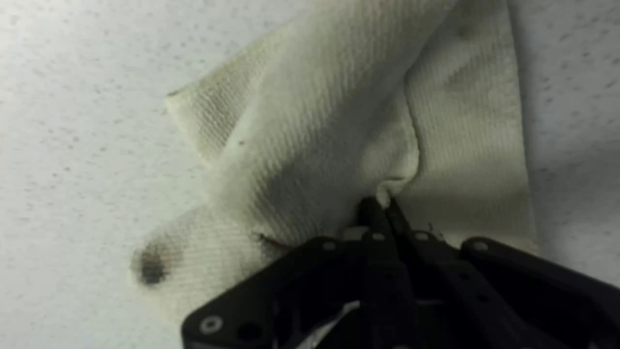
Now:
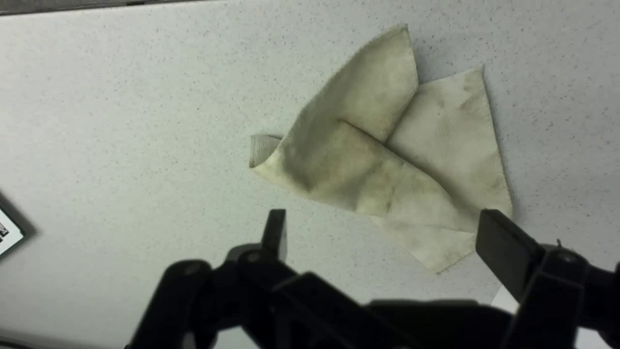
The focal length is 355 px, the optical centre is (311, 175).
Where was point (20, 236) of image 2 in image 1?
out of view
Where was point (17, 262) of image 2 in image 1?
out of view
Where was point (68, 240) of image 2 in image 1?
out of view
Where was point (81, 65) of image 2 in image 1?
out of view
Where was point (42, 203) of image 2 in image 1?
out of view
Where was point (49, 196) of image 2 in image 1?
out of view
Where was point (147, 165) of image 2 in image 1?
[38, 184]
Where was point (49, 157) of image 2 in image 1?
out of view
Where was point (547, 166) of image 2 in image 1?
out of view
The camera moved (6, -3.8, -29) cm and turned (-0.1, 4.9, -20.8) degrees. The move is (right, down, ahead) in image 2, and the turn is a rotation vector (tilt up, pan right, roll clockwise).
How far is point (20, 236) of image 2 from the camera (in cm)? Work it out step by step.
Same point in image 1: out of view, so can't triangulate
Depth: about 59.1 cm
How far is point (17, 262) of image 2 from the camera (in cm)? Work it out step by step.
Same point in image 1: out of view, so can't triangulate
Depth: about 64.1 cm
